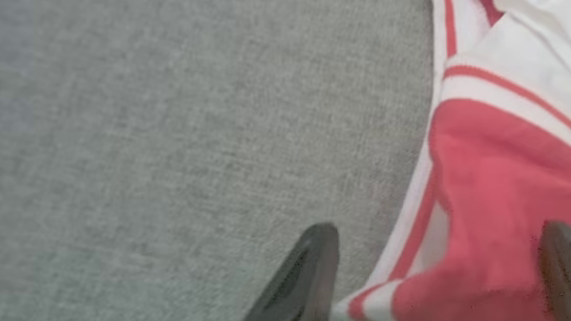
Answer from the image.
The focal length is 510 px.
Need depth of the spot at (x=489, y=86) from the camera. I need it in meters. About 0.127 meters
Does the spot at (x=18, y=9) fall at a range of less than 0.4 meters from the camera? Yes
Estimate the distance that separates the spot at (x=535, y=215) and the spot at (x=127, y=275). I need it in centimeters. About 8.9 centimeters
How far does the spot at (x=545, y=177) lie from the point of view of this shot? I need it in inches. About 4.5 inches
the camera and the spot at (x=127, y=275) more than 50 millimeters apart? Yes
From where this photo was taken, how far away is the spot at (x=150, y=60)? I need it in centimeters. About 14.7 centimeters
